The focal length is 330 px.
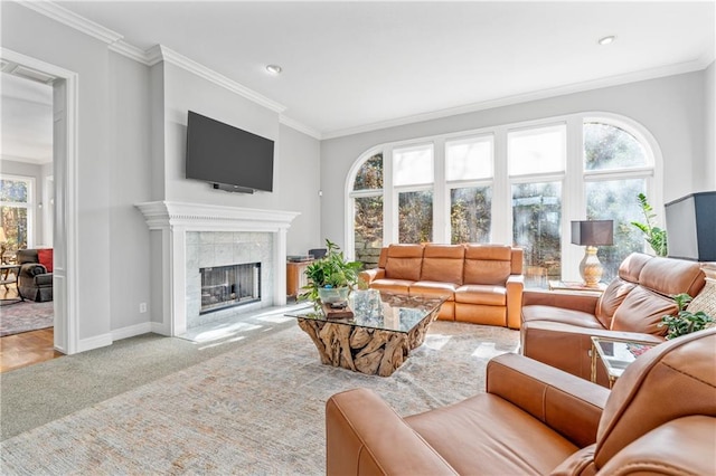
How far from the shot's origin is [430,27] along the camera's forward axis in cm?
309

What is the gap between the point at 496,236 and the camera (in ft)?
16.0

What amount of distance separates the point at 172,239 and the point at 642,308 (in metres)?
4.10

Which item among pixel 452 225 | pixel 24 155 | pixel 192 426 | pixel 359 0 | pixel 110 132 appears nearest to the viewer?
pixel 192 426

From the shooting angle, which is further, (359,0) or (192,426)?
(359,0)

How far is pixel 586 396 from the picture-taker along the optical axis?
3.52 ft

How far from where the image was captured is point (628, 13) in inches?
114

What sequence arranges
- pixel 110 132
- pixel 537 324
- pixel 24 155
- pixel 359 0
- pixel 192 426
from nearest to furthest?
pixel 192 426 < pixel 537 324 < pixel 359 0 < pixel 110 132 < pixel 24 155

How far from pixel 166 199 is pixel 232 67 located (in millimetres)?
1719

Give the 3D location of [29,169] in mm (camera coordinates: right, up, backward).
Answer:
(-7631, 1599, -7613)

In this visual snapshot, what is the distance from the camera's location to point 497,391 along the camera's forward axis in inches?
51.9

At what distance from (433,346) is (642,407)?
8.63 feet

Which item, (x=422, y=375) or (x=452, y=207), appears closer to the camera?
(x=422, y=375)

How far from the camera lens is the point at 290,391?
2236mm

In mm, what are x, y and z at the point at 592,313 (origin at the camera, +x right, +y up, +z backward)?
(1993, -642, -2785)

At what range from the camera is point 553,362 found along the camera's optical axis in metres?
2.08

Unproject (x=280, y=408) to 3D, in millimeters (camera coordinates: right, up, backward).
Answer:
(-481, -1055, -2025)

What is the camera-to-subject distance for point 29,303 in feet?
16.6

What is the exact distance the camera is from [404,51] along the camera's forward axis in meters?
3.51

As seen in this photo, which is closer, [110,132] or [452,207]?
[110,132]

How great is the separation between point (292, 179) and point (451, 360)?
13.5 feet

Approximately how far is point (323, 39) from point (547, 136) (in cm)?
336

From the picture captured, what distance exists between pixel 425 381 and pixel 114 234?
3.32 metres
